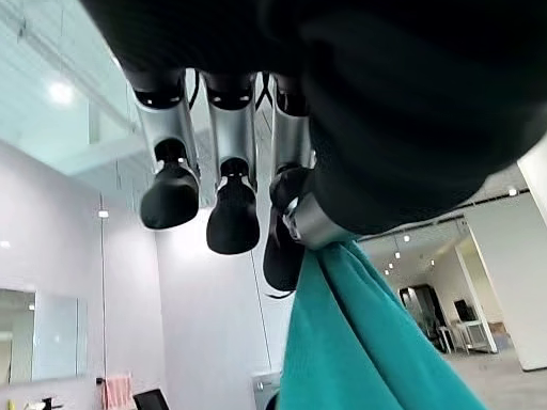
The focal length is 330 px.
With the spot at (330,362) as zero, what's the depth of the spot at (186,136)? I need it in cm. 6.2 cm
What's nearer the camera in this picture, the spot at (452,80) or the spot at (383,216)? the spot at (452,80)
Any idea how far the spot at (452,80) is from the spot at (186,136)? I need it in cm. 10.2 cm
Who is nearer to the camera, the spot at (413,341) or the spot at (214,239)? the spot at (413,341)
Camera-to-spot at (413,162) range? I need it in cm. 6.8 cm
